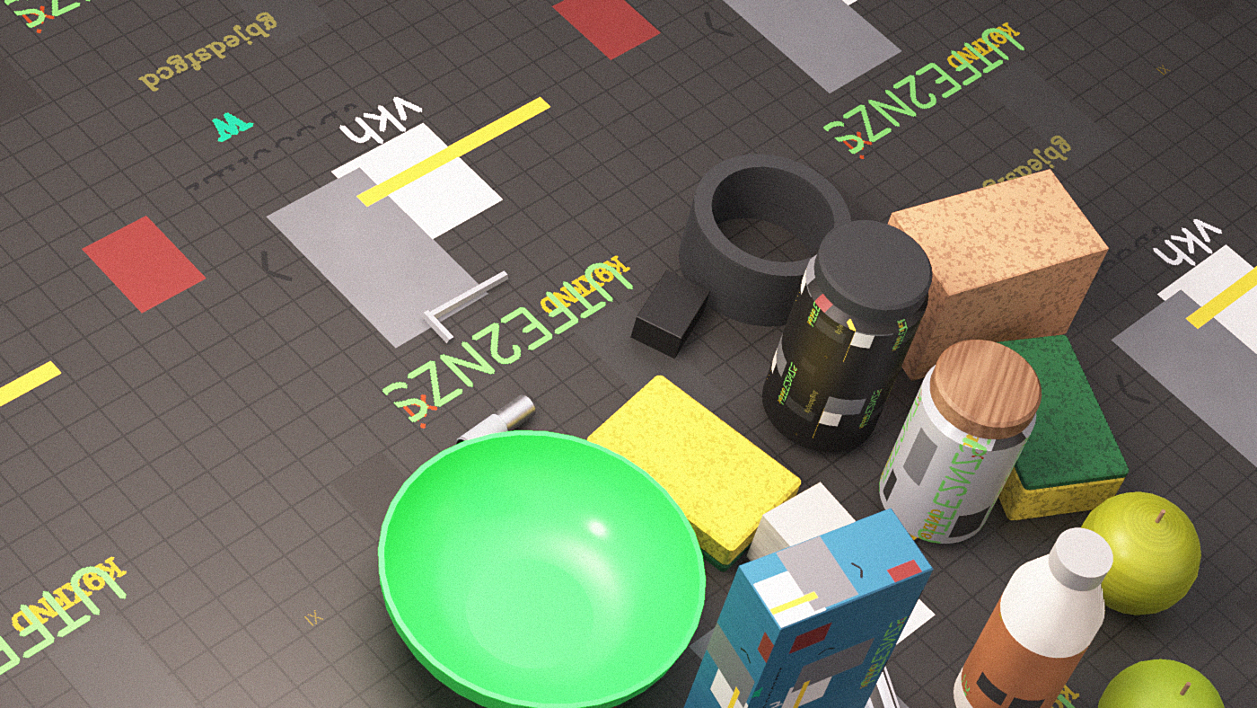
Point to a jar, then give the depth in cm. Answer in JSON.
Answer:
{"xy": [847, 335], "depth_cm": 139.0}

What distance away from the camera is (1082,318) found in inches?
62.27

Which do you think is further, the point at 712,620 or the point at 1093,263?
the point at 1093,263

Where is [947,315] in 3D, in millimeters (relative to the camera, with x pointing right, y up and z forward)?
(187, 22, 1479)

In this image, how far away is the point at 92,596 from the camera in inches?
52.36

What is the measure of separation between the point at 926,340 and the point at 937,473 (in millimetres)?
122

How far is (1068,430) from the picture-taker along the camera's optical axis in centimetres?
147.3

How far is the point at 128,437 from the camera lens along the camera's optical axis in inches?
54.97

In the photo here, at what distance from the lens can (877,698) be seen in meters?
1.348

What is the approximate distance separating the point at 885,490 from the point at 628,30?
39.3 centimetres

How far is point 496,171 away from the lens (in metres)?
1.569

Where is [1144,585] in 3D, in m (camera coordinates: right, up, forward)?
(0.286, -0.128, 1.402)

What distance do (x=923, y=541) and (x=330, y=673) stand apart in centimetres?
35.4

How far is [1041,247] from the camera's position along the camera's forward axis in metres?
1.497

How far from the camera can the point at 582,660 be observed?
135.5 centimetres

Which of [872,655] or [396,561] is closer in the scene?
[872,655]

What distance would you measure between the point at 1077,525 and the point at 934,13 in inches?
16.59

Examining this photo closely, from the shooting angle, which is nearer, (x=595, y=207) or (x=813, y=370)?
(x=813, y=370)
